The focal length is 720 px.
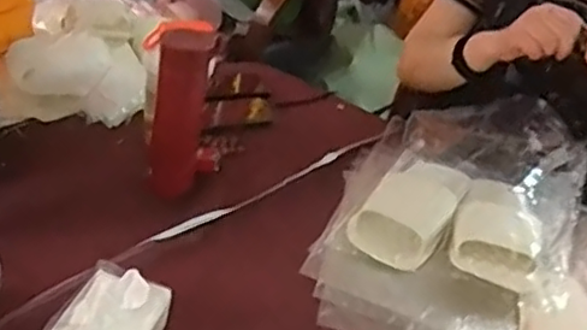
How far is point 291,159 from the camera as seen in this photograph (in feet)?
3.402

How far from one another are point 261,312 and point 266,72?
0.574m

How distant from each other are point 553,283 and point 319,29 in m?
1.204

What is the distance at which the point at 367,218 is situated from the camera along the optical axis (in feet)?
3.094

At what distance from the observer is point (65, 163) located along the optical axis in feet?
2.784

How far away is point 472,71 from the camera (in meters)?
1.110

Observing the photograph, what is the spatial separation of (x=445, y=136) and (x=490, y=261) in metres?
0.229

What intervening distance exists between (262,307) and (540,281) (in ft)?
1.072

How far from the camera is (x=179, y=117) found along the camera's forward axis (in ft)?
2.990

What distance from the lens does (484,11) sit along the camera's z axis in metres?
1.212

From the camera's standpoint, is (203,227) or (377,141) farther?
(377,141)

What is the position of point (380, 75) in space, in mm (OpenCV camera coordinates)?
(229, -243, 2076)

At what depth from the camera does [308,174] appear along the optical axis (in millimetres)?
1019

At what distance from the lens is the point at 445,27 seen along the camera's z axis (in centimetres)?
123.6

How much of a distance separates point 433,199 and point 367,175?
108mm

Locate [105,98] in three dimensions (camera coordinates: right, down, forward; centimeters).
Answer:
(-27.7, -9.9, 103.4)

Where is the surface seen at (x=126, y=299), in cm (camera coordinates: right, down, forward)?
(-15.7, 12.6, 65.3)

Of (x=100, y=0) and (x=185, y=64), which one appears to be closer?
(x=185, y=64)

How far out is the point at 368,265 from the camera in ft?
2.921

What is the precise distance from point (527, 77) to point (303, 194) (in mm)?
384
